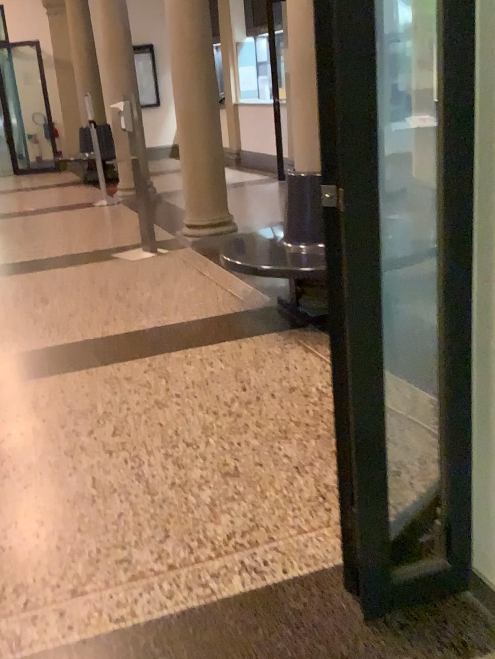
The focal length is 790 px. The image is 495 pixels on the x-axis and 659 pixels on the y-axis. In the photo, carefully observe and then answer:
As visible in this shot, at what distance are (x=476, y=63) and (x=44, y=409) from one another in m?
2.68

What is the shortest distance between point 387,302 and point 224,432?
4.21ft

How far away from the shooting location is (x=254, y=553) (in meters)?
2.51

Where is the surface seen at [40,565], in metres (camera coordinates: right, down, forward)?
(-0.67, 0.76, 2.53)

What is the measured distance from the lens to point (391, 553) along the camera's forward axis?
235cm

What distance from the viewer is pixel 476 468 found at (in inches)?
82.0

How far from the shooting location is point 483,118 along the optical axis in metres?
1.79

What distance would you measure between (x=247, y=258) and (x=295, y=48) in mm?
1178

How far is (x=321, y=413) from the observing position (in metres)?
3.49

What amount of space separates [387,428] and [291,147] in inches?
100.0

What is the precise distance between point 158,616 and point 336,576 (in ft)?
1.75

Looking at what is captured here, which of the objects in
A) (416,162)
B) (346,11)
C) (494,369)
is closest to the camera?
(346,11)

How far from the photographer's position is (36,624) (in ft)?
7.40

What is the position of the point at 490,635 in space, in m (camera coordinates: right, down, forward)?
(0.63, 0.79, 2.06)

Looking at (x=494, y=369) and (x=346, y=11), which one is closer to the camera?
(x=346, y=11)

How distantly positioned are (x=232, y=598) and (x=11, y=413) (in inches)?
73.4

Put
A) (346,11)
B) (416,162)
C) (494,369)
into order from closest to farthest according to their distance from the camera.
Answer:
(346,11) → (494,369) → (416,162)

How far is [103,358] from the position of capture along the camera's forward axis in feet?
14.5

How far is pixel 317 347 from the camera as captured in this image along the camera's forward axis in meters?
4.33

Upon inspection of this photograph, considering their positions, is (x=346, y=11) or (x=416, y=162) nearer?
(x=346, y=11)

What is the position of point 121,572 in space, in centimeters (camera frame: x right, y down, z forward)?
(-40, 76, 247)

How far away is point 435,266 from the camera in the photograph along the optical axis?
1952mm
